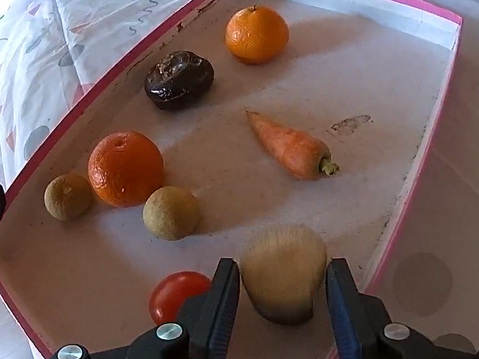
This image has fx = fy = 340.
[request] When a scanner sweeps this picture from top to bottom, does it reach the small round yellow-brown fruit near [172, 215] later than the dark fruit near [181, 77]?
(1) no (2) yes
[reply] 2
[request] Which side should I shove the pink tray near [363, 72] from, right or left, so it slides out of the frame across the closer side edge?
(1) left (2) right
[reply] 1
